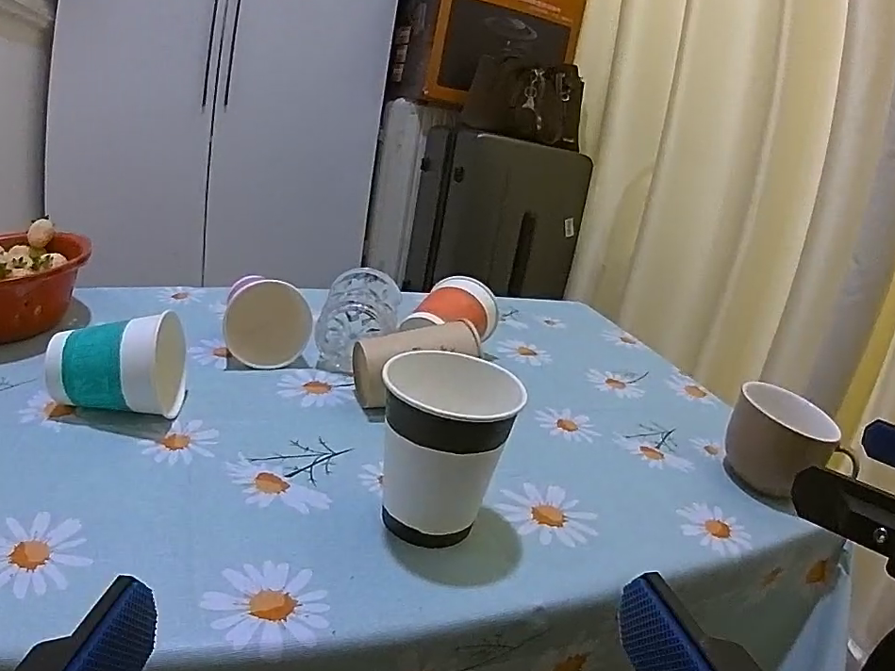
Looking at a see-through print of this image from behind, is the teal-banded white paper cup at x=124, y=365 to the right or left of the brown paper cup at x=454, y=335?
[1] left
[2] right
[2]
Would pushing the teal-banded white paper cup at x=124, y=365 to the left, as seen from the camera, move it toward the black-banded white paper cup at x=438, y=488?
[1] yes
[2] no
[2]
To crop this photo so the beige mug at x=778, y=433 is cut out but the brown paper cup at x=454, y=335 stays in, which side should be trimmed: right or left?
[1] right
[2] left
[1]
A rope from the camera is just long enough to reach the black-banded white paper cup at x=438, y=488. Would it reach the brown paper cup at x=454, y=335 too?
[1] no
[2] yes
[1]
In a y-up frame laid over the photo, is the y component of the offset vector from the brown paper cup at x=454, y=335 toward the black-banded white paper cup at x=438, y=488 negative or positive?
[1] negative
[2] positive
[1]
